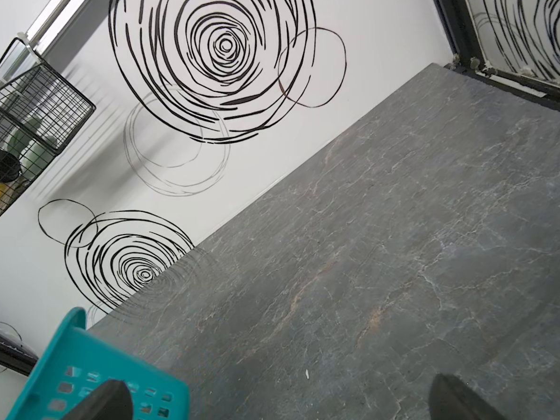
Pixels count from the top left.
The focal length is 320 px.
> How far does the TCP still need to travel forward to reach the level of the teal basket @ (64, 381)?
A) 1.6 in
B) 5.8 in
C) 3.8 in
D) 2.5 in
C)
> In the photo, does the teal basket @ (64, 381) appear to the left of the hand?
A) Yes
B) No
A)
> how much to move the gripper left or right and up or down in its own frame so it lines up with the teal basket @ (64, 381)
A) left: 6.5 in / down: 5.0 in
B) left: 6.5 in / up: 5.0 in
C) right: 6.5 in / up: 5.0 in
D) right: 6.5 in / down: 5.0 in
A)
